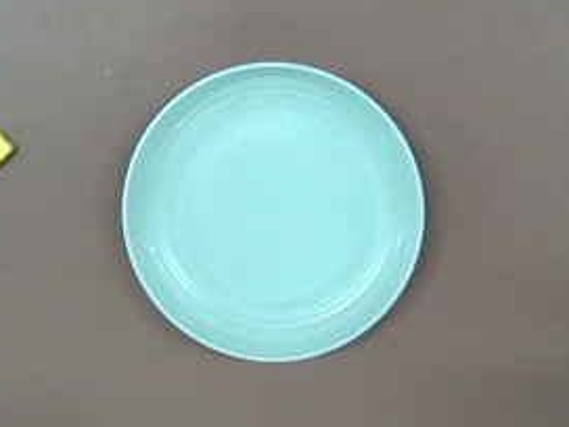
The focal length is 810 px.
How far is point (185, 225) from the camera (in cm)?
55.4
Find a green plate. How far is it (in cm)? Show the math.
Position in the image: (275, 197)
Edge pixels: (124, 212), (423, 212)
Size in the image = 423 - 124 = 299 px
Physical size ≈ 19.8 cm
Depth = focal length * physical size / size in the image = 810 * 19.8 / 299 = 53.6 cm
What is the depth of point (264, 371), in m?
0.57
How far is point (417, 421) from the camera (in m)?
0.58
